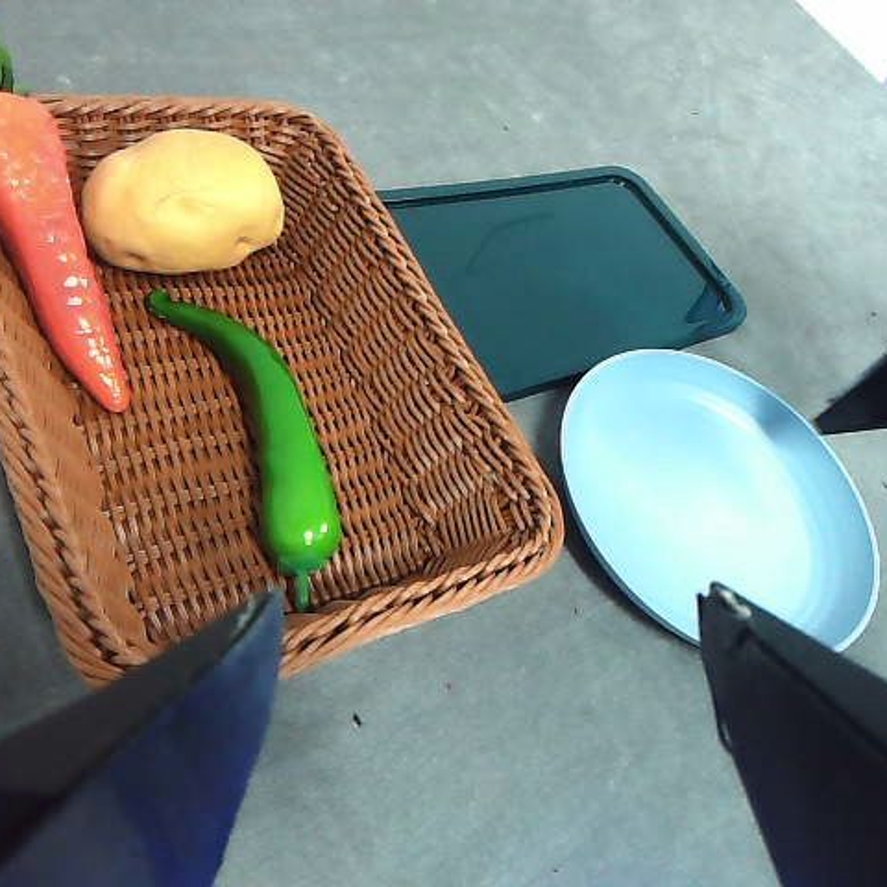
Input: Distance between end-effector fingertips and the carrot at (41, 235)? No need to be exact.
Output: 30 centimeters
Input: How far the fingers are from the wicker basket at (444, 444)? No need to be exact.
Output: 26 centimeters
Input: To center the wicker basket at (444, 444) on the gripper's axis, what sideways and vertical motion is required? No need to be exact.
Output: 2 centimeters to the left / 6 centimeters down
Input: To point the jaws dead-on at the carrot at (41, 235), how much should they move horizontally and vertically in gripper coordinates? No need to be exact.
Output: 18 centimeters to the left / 3 centimeters up
